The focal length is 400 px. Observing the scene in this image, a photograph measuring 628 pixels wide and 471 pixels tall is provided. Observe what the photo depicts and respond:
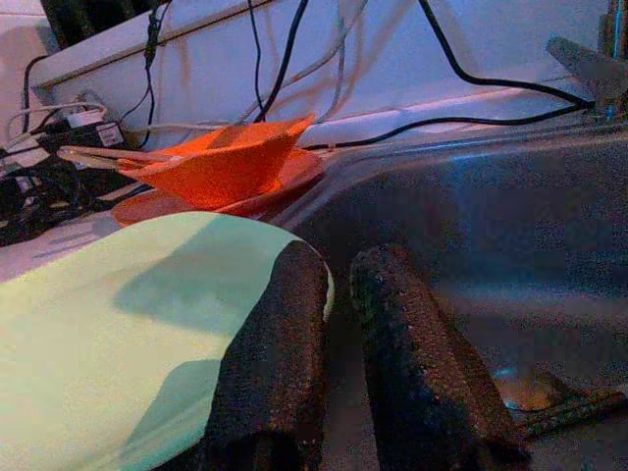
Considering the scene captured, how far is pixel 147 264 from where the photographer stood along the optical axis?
0.241m

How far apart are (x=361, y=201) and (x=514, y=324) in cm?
19.1

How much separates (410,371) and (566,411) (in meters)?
0.311

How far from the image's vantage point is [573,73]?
331mm

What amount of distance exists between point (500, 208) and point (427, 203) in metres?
0.069

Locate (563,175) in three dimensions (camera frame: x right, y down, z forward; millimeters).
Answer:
(223, -47, 347)

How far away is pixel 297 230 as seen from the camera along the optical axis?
1.021 feet

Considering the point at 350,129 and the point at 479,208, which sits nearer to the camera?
the point at 479,208

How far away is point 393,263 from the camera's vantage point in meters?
0.086

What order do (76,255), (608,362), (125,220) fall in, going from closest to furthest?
(76,255), (608,362), (125,220)

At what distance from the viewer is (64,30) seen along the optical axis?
0.736 meters

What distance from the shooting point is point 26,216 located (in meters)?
0.478

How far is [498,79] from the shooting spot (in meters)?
0.386

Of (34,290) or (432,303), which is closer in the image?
(432,303)

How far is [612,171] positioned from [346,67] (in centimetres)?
30.6

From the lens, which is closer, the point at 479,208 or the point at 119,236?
the point at 119,236

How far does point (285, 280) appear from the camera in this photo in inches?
3.16

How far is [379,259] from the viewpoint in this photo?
89mm

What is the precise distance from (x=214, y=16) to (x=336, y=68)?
0.182m

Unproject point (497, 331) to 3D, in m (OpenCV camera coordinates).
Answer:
(0.179, 0.100, 0.379)

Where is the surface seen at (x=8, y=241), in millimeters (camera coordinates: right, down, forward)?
(-364, 17, 467)

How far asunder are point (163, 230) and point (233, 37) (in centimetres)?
37.2

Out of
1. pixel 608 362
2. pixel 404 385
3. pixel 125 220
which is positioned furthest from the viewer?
pixel 125 220
